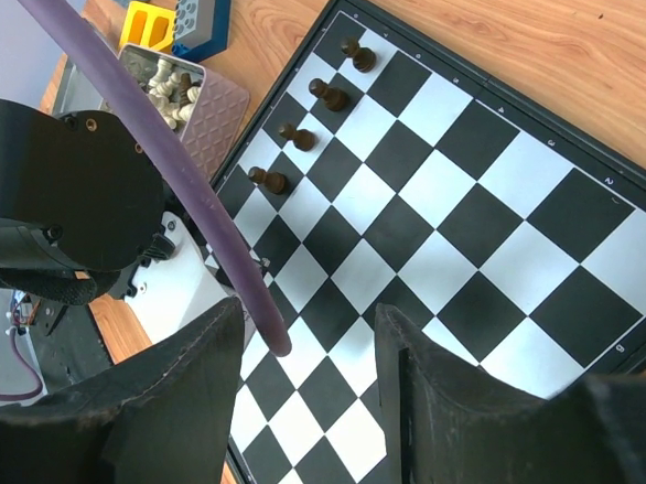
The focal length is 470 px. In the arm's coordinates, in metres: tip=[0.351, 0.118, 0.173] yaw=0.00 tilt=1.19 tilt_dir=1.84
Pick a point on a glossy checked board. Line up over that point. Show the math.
Glossy checked board: at (465, 215)
Going straight down, the gripper lands at: (459, 333)
Offset right in the image: about 0.009 m
Offset up in the image: about 0.066 m
Image right, in the arm's axes = (cos(yaw), sin(yaw)) = (cos(0.00), sin(0.00)) = (1.000, 0.000)
Image up, in the arm's axes = (-sin(yaw), cos(yaw)) = (0.000, 1.000)
Move = offset right * image right + offset up * image up = 0.009 * (1.000, 0.000) + 0.066 * (0.000, 1.000) = (0.009, 0.066) m
Goal = tip + move = (0.351, 0.118) + (0.009, 0.066) = (0.360, 0.184) m
Length of the move = sqrt(0.009^2 + 0.066^2) = 0.067 m
Already lined up (within 0.02 m)? 0.067 >= 0.02, so no
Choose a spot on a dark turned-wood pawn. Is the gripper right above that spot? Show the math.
Dark turned-wood pawn: at (335, 99)
Going straight down, the gripper lands at: (459, 333)
Offset right in the image: about -0.074 m
Offset up in the image: about 0.165 m
Image right, in the arm's axes = (cos(yaw), sin(yaw)) = (cos(0.00), sin(0.00)) = (1.000, 0.000)
Image up, in the arm's axes = (-sin(yaw), cos(yaw)) = (0.000, 1.000)
Move = offset right * image right + offset up * image up = -0.074 * (1.000, 0.000) + 0.165 * (0.000, 1.000) = (-0.074, 0.165) m
Goal = tip + move = (0.351, 0.118) + (-0.074, 0.165) = (0.277, 0.283) m
Length of the move = sqrt((-0.074)^2 + 0.165^2) = 0.181 m
Lined up (within 0.02 m)? 0.181 >= 0.02, so no
